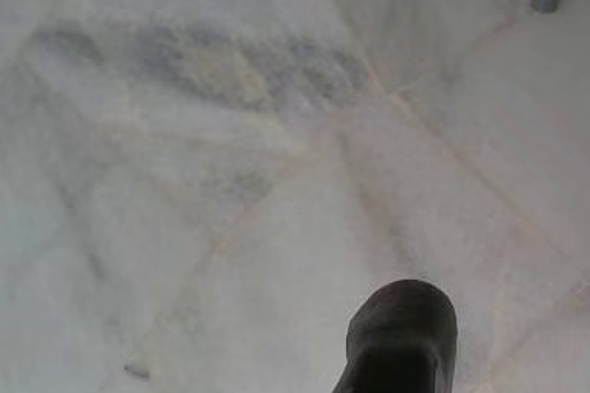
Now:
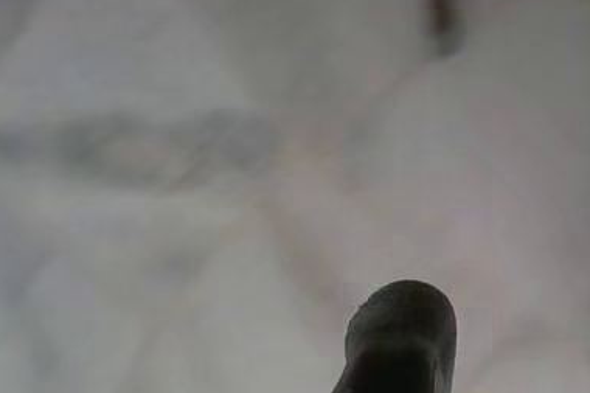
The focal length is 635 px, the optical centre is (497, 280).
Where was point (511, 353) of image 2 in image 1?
[571, 316]
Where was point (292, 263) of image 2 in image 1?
[362, 198]
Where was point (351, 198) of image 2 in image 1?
[433, 140]
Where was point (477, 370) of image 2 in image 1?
[534, 329]
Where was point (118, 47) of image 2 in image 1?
out of view
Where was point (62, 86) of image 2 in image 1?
out of view
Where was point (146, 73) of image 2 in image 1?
out of view
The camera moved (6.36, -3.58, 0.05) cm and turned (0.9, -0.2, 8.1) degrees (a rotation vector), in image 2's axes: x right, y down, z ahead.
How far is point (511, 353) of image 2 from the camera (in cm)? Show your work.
In image 1: (571, 316)
Lens distortion: small
Corrected for the turn = (571, 316) rotated by (-0.9, 0.2, -8.1) degrees = (578, 315)
Parallax in x = 578 − 511 = 67 px
Pixels from centre = 578 − 497 = 81 px
Depth = (focal length × move right − pixels from centre × move ahead) ÷ parallax = (635 × 6.36 − 81 × 0.05) ÷ 67 = (4038.6 − 4.05) ÷ 67 = 4034.55 ÷ 67 = 60.2 cm
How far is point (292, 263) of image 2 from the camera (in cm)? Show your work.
In image 1: (362, 198)
Lens distortion: small
Corrected for the turn = (362, 198) rotated by (-0.9, 0.2, -8.1) degrees = (355, 228)
Parallax in x = 355 − 292 = 63 px
Pixels from centre = 355 − 497 = -142 px
Depth = (focal length × move right − pixels from centre × move ahead) ÷ parallax = (635 × 6.36 − (-142) × 0.05) ÷ 63 = (4038.6 − (-7.1)) ÷ 63 = 4045.7 ÷ 63 = 64.2 cm
